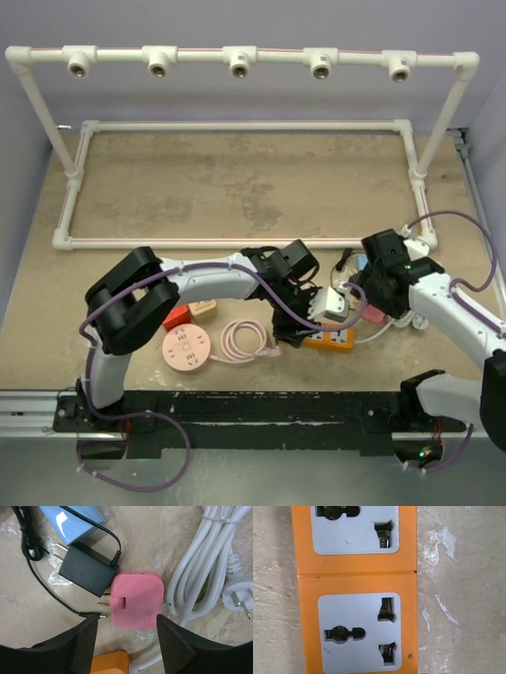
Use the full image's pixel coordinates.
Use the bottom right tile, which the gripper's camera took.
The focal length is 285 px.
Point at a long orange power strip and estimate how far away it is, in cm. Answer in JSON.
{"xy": [355, 571], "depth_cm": 11.2}
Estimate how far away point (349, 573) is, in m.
0.112
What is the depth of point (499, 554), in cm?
16.1
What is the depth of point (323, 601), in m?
0.113
